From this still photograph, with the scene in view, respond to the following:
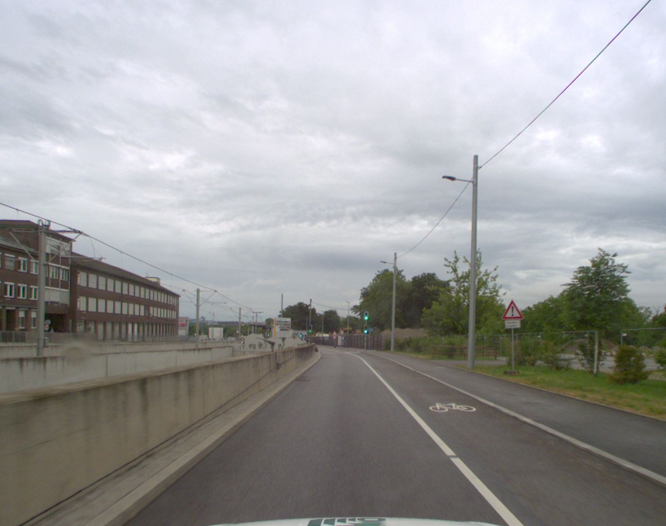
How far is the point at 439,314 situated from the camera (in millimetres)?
59007

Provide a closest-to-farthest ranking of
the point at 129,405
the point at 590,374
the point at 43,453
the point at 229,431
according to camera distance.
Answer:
the point at 43,453 < the point at 129,405 < the point at 229,431 < the point at 590,374

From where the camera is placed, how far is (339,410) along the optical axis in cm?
978

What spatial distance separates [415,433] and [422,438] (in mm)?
329

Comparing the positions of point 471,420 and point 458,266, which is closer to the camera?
point 471,420

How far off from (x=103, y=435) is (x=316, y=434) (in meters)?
3.60

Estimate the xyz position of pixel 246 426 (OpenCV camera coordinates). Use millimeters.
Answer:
(-1493, 2807, 7964)

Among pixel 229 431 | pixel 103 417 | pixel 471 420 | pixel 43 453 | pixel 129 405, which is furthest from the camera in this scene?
pixel 471 420

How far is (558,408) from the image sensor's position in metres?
9.36

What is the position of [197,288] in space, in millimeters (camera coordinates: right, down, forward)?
(-15601, 3103, 55472)

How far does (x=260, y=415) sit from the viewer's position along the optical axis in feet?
30.6

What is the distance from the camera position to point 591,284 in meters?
16.8

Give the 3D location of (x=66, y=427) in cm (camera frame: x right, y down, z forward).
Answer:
(-226, 138, 393)

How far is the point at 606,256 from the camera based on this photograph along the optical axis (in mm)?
16817

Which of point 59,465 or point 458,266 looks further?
point 458,266

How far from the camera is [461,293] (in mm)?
61238

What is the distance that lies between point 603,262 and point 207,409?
14.8 metres

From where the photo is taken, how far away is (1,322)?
211 feet

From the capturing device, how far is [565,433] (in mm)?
6895

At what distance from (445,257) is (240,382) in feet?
171

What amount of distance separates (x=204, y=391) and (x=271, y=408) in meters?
2.55

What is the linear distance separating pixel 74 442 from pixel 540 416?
757 centimetres

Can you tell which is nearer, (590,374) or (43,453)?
(43,453)
